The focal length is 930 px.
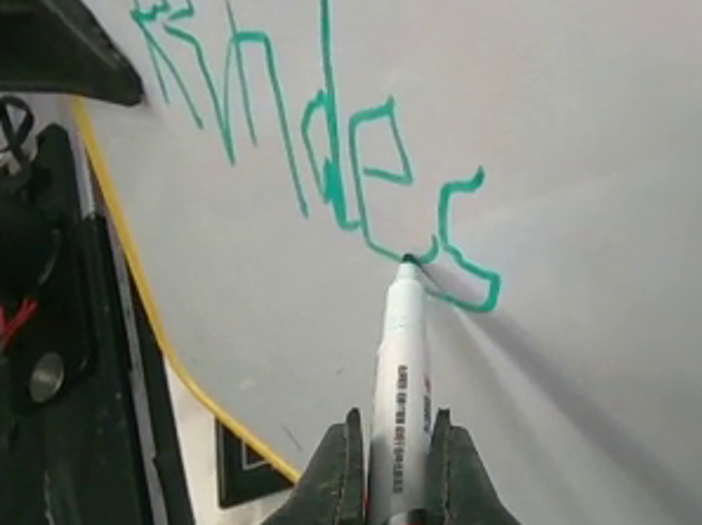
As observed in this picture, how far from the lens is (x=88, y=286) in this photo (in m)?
0.572

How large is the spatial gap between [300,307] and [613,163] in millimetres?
131

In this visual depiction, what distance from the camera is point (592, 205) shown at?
6.05 inches

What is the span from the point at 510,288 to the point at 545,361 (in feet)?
0.058

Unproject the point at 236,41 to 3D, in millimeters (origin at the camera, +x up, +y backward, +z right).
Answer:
(48, -209, -24)

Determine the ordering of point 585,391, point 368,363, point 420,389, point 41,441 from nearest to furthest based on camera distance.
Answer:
point 420,389 < point 585,391 < point 368,363 < point 41,441

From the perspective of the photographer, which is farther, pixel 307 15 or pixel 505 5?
pixel 307 15

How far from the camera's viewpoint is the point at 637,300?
157mm

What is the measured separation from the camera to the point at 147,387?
1.733 ft

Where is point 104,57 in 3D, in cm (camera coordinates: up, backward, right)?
(5.3, -25.2, -6.3)

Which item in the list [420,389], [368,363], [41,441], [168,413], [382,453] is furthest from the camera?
[41,441]

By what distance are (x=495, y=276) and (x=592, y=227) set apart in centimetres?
3.2

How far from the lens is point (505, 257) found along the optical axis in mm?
178

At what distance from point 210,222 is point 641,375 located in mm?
146

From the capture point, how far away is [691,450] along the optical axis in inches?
6.58

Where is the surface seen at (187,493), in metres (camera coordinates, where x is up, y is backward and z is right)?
(-0.118, -0.474, -0.082)

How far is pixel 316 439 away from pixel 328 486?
0.646 ft

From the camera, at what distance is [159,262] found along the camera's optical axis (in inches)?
12.83

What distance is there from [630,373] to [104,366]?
419mm

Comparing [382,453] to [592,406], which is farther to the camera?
[592,406]

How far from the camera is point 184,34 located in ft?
0.735

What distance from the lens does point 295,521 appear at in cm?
10.1

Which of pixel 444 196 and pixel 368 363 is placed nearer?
pixel 444 196
